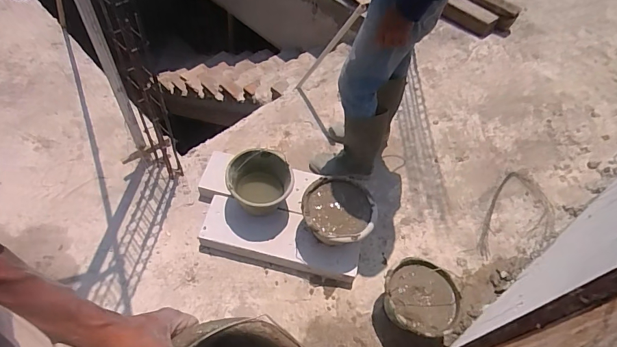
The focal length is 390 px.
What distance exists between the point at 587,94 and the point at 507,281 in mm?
1138

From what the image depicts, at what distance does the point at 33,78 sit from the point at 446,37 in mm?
2167

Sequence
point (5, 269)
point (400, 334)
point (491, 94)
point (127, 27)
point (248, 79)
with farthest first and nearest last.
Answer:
point (248, 79) > point (491, 94) > point (400, 334) > point (127, 27) > point (5, 269)

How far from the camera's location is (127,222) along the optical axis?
4.858 ft

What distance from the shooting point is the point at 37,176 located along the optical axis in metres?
1.539

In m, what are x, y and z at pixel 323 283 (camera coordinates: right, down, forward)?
(0.048, 0.401, 1.434)

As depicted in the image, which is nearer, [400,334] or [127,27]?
[127,27]

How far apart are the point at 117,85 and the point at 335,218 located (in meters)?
0.892

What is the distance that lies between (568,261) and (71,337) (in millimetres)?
1437

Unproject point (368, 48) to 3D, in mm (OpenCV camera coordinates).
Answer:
(180, -393, 1288)

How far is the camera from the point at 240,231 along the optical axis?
1.433 meters

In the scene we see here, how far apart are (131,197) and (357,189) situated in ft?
2.988

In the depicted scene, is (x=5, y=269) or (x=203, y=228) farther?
(x=203, y=228)

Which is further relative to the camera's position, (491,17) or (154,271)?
(491,17)

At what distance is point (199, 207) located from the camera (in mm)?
1550

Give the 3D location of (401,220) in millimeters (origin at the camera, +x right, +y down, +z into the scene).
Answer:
(359, 189, 1614)

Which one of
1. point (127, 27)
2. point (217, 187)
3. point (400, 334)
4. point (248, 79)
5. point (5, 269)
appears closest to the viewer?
point (5, 269)

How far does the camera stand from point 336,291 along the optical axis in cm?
142.2

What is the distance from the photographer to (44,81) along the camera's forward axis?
6.074 ft

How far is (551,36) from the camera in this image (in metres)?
2.286

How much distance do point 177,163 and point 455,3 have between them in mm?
1644

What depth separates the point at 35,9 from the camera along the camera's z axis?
2.155 meters

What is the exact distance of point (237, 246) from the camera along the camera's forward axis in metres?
1.417
